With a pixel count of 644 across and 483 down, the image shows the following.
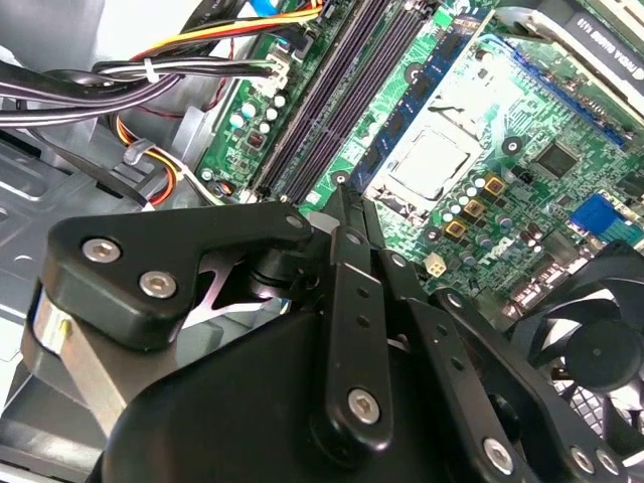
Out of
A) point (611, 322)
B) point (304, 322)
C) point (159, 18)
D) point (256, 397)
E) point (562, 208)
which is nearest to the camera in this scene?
point (256, 397)

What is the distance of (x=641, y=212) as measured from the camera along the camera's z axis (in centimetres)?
23.3

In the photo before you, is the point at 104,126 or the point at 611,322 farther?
the point at 104,126

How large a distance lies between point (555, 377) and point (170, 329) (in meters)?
0.229

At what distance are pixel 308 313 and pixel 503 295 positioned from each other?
0.835 feet

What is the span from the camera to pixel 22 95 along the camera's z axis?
14.8 centimetres

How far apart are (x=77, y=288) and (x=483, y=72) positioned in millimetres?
224

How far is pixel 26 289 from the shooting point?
0.138 m

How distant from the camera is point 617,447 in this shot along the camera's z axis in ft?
0.589

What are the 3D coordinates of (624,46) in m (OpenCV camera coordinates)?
(0.115, -0.073, 0.149)

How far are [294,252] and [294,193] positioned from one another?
0.153 meters

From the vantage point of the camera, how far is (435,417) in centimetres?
7.5

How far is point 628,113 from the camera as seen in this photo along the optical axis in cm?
16.0

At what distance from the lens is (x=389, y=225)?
27.2 cm

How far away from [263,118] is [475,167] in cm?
13.3

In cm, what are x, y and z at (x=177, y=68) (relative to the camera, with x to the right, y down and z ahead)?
(-6.3, -7.5, 17.3)

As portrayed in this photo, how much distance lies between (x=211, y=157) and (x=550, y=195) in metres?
0.219

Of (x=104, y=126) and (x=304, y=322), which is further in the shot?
(x=104, y=126)

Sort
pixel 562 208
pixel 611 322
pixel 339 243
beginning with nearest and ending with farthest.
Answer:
pixel 339 243
pixel 611 322
pixel 562 208

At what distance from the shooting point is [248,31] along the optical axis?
169mm

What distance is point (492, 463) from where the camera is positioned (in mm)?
63

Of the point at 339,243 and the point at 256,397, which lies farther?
the point at 339,243

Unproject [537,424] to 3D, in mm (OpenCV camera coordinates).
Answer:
(48, 41, 88)
